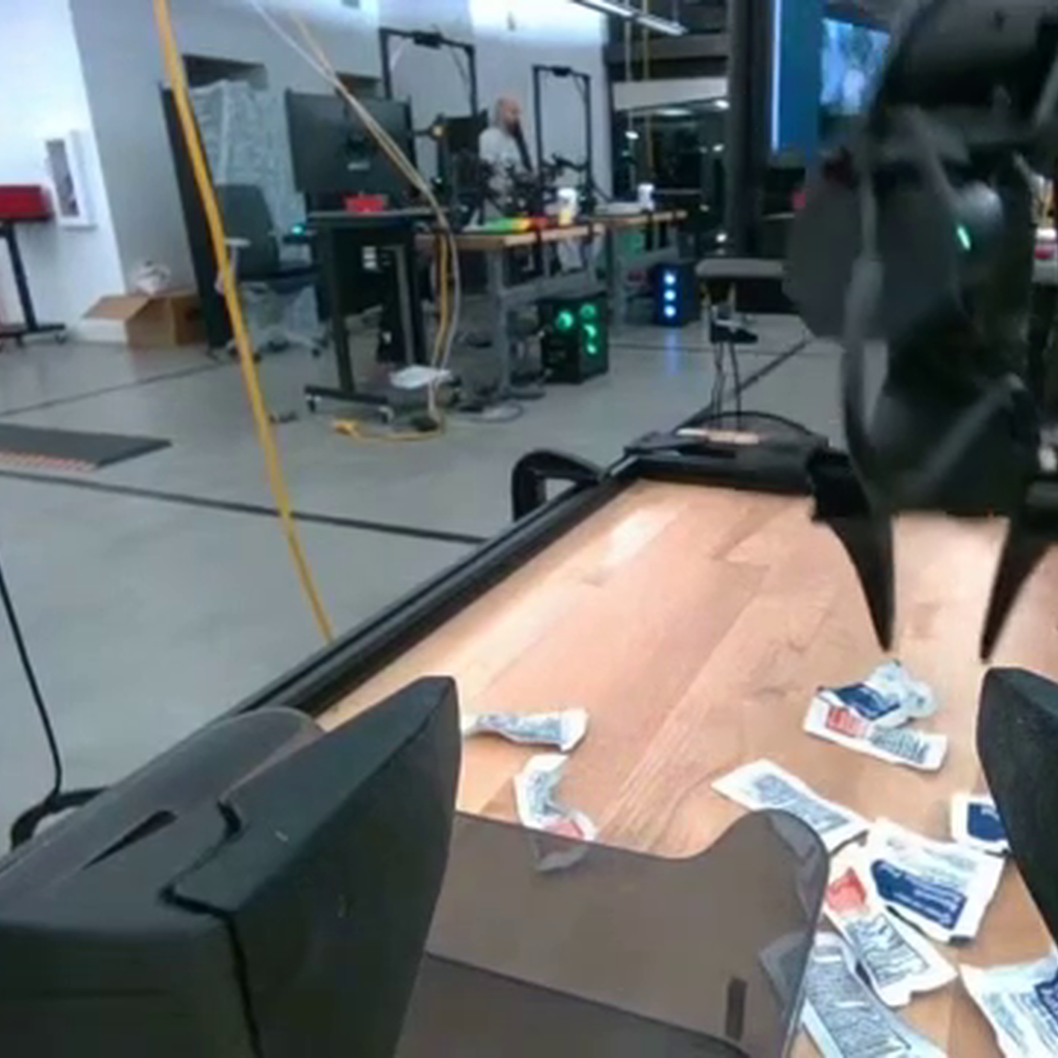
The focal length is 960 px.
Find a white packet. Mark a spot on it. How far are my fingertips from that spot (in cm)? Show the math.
Where the fingertips would meet: at (714, 705), depth: about 11.0 cm
White packet: at (756, 783), depth: about 40.1 cm
Forward = object depth - fingertip depth = 40.1 - 11.0 = 29.1 cm
Right of the fingertips: about 4.5 cm
Down from the fingertips: about 8.4 cm
Distance = sqrt(forward^2 + right^2 + down^2) = sqrt(29.1^2 + 4.5^2 + 8.4^2) = 30.6 cm
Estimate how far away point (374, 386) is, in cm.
457.0
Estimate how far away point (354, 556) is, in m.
2.92
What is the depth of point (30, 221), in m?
5.34
